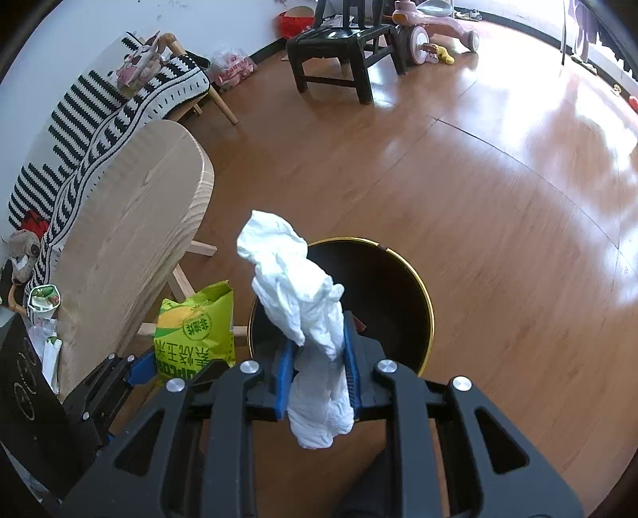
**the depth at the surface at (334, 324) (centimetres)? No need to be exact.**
10 centimetres

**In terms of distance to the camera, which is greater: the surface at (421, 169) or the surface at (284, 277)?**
The surface at (421, 169)

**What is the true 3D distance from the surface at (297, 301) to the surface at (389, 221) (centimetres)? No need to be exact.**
56 centimetres

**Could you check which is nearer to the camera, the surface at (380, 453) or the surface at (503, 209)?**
The surface at (380, 453)

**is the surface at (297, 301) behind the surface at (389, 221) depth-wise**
No

